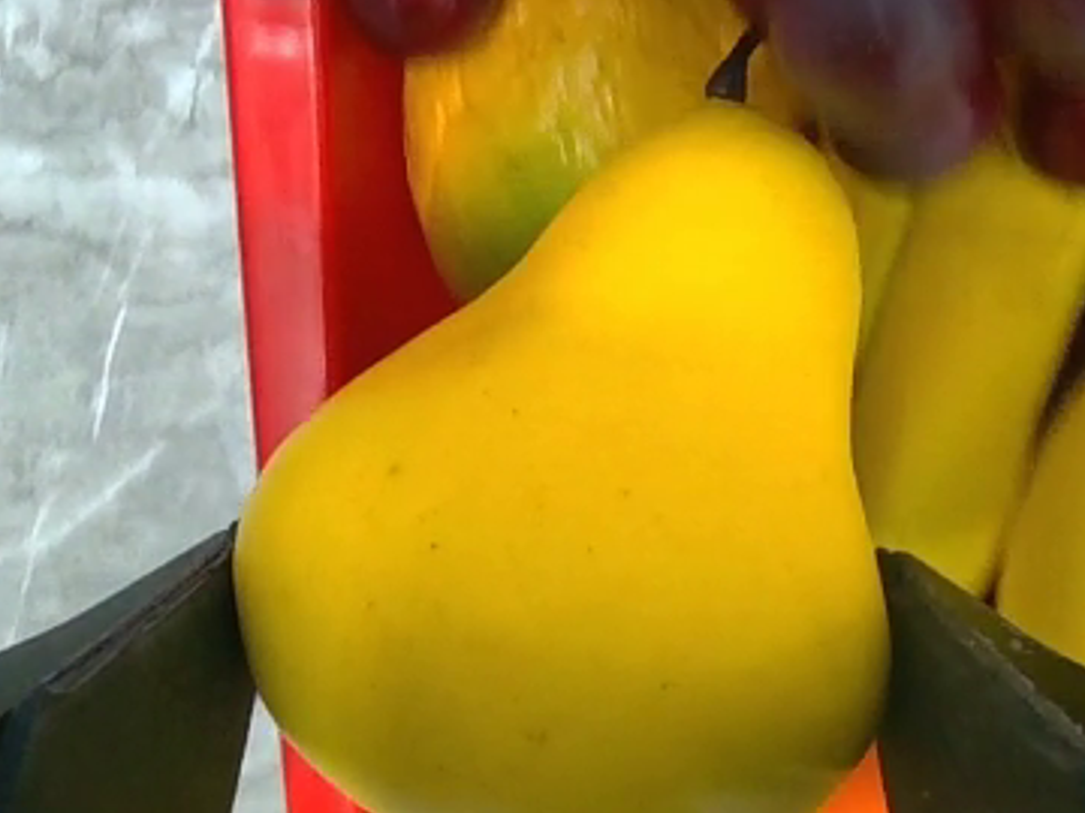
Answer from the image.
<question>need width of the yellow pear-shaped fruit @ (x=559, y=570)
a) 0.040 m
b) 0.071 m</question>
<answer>b)</answer>
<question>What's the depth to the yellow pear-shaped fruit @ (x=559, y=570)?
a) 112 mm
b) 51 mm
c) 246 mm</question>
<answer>a)</answer>
